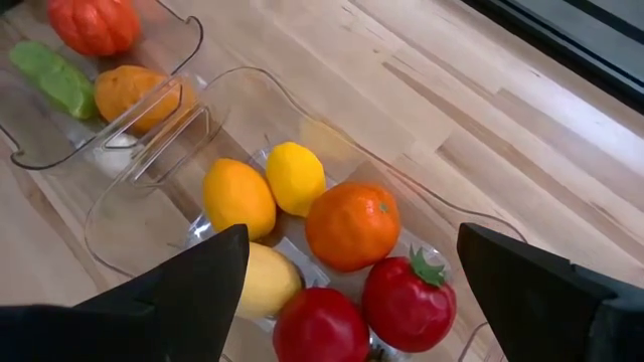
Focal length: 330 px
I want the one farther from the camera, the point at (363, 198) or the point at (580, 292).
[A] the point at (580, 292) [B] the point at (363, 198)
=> B
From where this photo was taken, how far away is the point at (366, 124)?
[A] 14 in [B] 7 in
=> A
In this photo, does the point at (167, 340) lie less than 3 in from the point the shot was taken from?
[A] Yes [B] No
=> A
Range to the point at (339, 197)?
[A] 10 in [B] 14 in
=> A
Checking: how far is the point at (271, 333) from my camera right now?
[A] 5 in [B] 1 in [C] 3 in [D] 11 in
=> D
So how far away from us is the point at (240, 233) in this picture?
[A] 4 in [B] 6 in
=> A
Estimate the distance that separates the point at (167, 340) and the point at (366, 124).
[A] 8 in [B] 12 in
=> B
